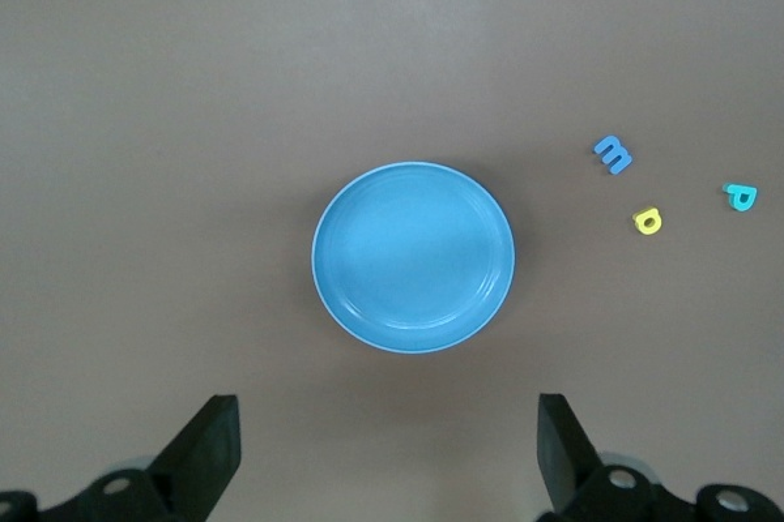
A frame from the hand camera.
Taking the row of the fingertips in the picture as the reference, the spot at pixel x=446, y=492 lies below it.
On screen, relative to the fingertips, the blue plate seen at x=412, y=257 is higher.
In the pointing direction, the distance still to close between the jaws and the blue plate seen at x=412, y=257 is 348 mm.
